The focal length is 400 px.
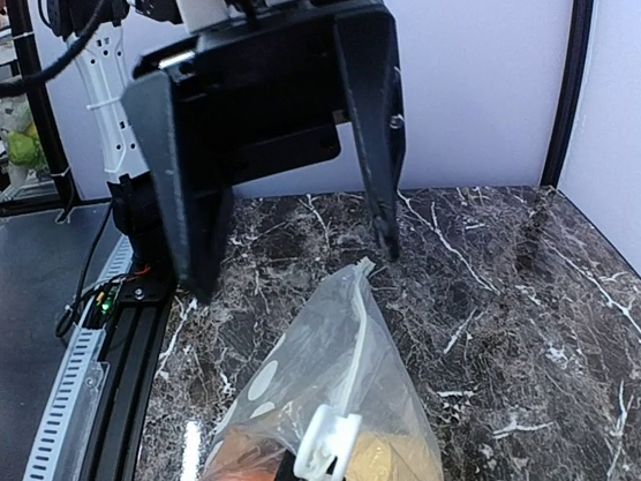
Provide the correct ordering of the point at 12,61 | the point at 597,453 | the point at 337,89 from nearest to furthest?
the point at 337,89, the point at 597,453, the point at 12,61

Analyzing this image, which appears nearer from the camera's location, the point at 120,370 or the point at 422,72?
the point at 120,370

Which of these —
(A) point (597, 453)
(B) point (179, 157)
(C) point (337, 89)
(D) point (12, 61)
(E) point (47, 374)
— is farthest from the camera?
(D) point (12, 61)

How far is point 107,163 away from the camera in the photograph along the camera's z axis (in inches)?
16.96

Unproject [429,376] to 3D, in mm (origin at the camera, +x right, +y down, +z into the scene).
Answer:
(115, 141, 387)

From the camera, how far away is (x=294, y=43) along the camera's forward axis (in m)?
0.12

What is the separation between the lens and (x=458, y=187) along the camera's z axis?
71.4cm

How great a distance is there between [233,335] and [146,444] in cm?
16.2

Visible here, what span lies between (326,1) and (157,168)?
86mm

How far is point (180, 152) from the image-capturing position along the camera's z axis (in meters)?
0.12

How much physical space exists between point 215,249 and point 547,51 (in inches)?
30.45

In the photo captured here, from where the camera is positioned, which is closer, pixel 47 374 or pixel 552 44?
pixel 47 374

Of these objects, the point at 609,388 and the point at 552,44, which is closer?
the point at 609,388

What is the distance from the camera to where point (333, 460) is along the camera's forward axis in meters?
0.08

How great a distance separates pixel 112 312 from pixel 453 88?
66.3 centimetres

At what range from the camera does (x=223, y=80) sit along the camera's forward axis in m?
0.13

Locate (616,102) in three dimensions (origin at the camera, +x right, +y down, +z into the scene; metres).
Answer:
(0.525, -0.249, 0.538)

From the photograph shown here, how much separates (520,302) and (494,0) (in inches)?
20.25

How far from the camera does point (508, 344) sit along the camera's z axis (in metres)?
0.41

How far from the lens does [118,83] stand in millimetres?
393

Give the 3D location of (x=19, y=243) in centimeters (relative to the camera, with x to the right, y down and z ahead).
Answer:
(-57.1, 0.2, 59.9)

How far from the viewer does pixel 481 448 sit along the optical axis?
0.31 meters

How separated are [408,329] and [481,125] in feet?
1.53
